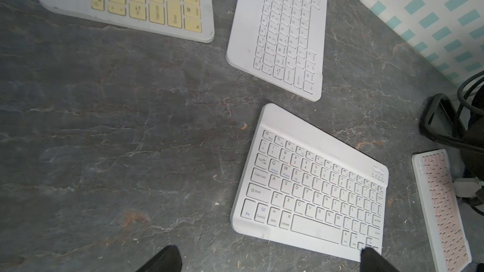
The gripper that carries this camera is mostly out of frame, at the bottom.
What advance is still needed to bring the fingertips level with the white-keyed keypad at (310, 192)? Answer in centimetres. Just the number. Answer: 14.0
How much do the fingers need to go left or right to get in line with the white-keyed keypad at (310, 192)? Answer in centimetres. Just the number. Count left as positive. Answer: -5.8
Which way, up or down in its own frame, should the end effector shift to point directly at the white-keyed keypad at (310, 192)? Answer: down
